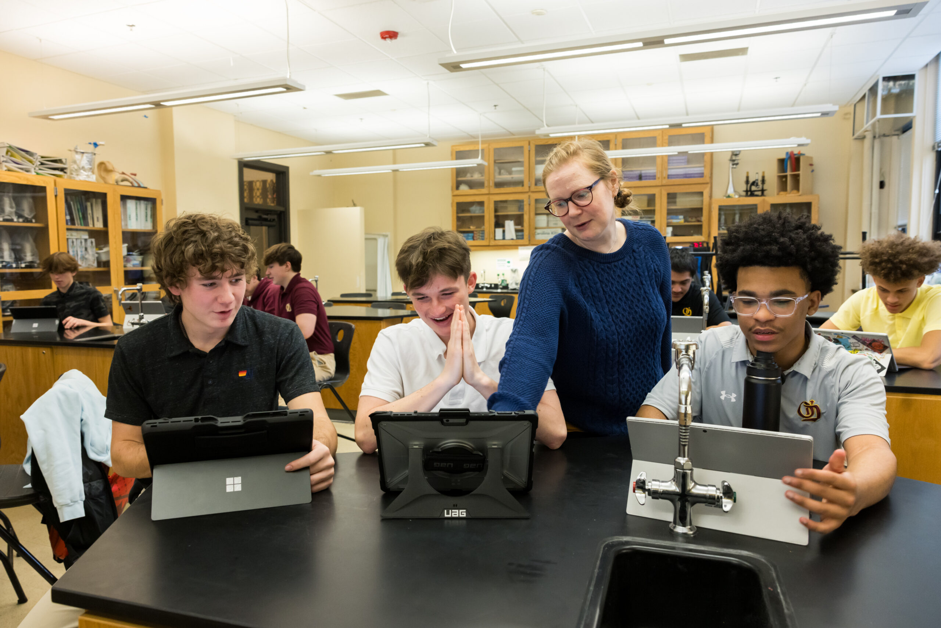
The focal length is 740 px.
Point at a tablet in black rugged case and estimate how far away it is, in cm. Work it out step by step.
Pixel: (228, 437)
Endpoints: (145, 442), (312, 429)
Span in the image = sqrt((312 - 145)**2 + (442 - 429)**2) = 168 px
Real span ~ 29.5 cm
Distance = focal length * real span / span in the image = 740 * 29.5 / 168 = 129.9 cm
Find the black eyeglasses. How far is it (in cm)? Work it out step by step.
Pixel: (574, 198)
Endpoints: (548, 212), (603, 178)
Span in the image = sqrt((603 - 548)**2 + (212 - 178)**2) = 65 px
Real span ~ 13.9 cm
Distance = focal length * real span / span in the image = 740 * 13.9 / 65 = 158.2 cm
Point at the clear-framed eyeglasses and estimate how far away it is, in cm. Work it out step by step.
Pixel: (769, 303)
Endpoints: (732, 306), (809, 295)
Span in the image = sqrt((809 - 732)**2 + (306 - 295)**2) = 78 px
Real span ~ 15.4 cm
Distance = focal length * real span / span in the image = 740 * 15.4 / 78 = 146.1 cm
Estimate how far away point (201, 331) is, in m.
1.68
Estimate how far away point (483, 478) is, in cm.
128.2
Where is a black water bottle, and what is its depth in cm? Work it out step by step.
Pixel: (762, 393)
Endpoints: (760, 428), (764, 351)
Span in the image = sqrt((764 - 760)**2 + (428 - 351)**2) = 77 px
Real span ~ 13.4 cm
Distance = focal length * real span / span in the image = 740 * 13.4 / 77 = 128.8 cm
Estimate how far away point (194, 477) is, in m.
1.30
